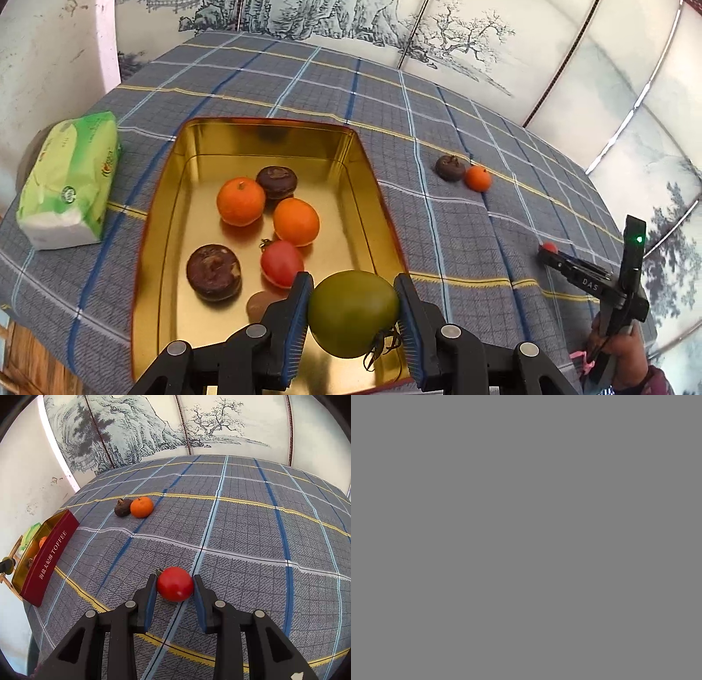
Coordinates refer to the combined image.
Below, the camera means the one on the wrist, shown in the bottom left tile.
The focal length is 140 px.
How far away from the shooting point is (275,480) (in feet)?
0.766

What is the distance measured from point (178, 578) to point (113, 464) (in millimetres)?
879

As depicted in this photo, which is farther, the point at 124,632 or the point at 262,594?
the point at 262,594

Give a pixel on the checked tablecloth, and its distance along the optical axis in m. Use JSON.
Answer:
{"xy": [241, 526], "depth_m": 0.161}

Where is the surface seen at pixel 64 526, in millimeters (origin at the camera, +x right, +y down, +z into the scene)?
(-249, -39, 228)

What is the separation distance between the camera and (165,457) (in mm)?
600

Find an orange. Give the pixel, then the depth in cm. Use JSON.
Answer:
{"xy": [141, 507], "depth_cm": 20.3}

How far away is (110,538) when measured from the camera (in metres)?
0.197

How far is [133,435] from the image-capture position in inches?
20.31

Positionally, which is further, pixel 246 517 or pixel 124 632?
pixel 246 517

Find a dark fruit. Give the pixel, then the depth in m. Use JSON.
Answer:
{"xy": [123, 508], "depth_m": 0.223}

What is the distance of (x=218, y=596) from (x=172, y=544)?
0.273 feet

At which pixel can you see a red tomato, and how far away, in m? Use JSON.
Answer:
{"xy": [175, 584], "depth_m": 0.106}

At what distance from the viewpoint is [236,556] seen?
13.6 centimetres

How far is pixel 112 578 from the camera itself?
0.148 m

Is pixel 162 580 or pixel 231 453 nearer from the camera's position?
pixel 162 580

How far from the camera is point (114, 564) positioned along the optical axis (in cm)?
16.3

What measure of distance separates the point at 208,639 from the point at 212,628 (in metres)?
0.042

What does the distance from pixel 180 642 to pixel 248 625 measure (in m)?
0.063

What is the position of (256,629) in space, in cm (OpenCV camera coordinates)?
(4.5, 4.7, 5.3)

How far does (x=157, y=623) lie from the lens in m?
0.109
